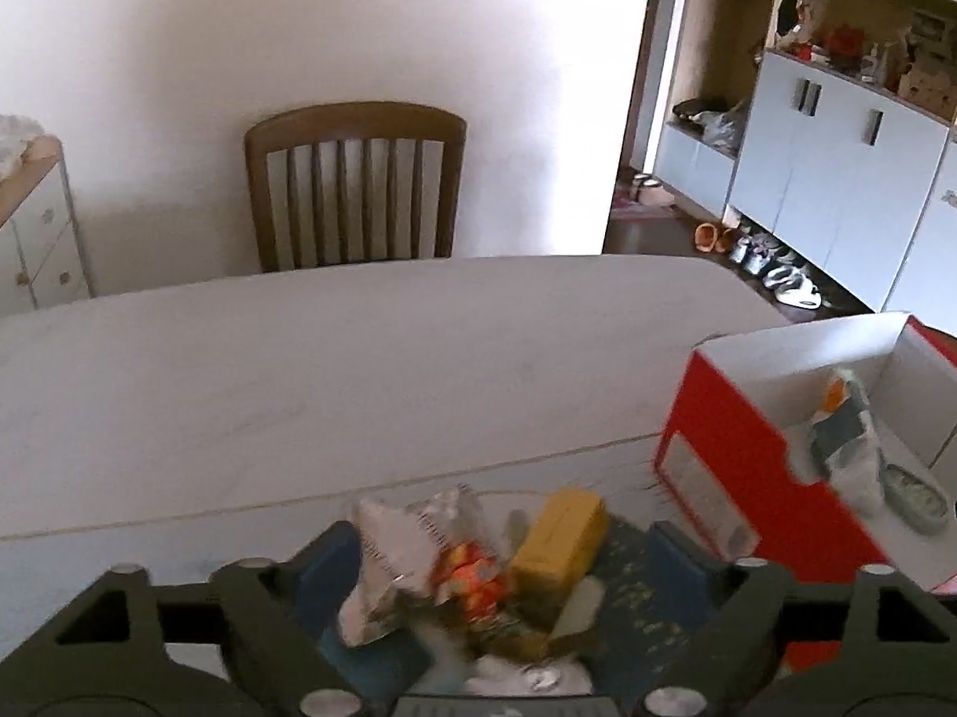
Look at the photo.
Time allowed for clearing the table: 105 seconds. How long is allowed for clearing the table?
The time allowed is 105 seconds.
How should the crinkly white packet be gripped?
Gently, without crushing it
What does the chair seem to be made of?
Brown wood
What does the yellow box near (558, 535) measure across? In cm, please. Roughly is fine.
Best guess: 4cm.
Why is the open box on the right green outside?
It isn't; it's red outside
